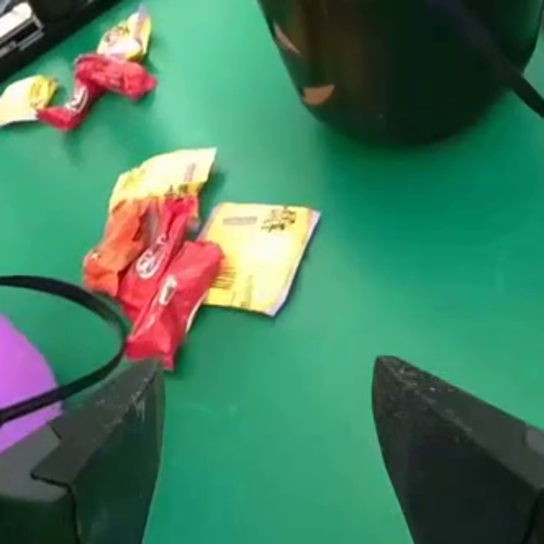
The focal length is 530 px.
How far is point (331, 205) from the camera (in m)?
0.343
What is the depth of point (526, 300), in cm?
26.4
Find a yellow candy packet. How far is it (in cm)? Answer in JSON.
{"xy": [126, 40], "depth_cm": 52.6}
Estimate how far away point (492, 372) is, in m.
0.252
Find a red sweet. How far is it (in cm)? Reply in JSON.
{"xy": [154, 338], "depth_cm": 31.6}
